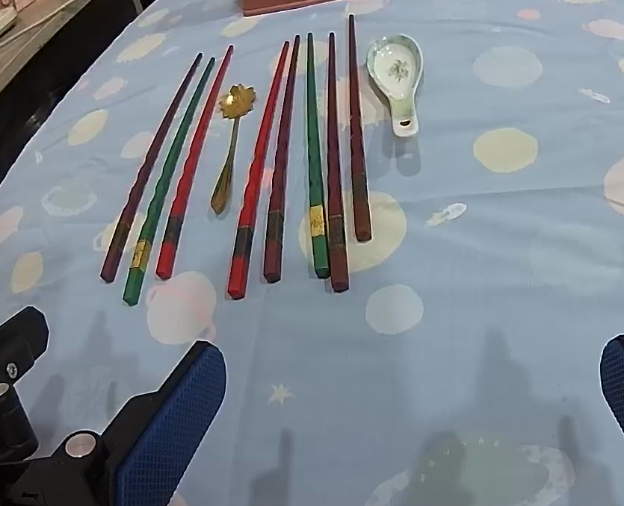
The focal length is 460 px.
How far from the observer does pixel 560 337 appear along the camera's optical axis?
16.2 cm

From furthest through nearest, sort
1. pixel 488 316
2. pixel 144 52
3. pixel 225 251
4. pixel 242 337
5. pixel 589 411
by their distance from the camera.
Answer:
pixel 144 52
pixel 225 251
pixel 242 337
pixel 488 316
pixel 589 411

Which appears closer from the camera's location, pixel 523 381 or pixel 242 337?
pixel 523 381

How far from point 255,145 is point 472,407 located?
0.202 m

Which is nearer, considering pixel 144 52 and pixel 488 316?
pixel 488 316

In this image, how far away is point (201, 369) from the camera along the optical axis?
0.105 meters

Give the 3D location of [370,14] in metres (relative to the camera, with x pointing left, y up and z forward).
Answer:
(-0.042, 0.202, 0.354)

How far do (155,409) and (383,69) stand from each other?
26.2cm

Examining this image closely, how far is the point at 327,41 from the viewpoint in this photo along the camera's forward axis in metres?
0.344

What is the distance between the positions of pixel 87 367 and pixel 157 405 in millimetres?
164

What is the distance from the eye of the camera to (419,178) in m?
0.233

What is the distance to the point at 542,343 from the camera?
164mm

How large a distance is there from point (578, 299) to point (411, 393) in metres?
0.080

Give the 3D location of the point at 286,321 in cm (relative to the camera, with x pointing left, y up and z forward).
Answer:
(1.2, -3.0, 20.6)

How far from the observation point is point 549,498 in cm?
13.0

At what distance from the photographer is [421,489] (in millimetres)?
148

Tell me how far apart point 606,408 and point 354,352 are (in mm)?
103

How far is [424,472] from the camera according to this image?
0.151 metres

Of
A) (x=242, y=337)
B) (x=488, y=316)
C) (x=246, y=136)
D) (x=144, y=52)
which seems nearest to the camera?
(x=488, y=316)

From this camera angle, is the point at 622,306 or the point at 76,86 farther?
the point at 76,86

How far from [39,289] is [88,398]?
0.098 meters

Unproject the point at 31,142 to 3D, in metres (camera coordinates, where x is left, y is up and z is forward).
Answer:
(0.297, 0.102, 0.405)

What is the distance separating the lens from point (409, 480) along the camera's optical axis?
0.496 feet
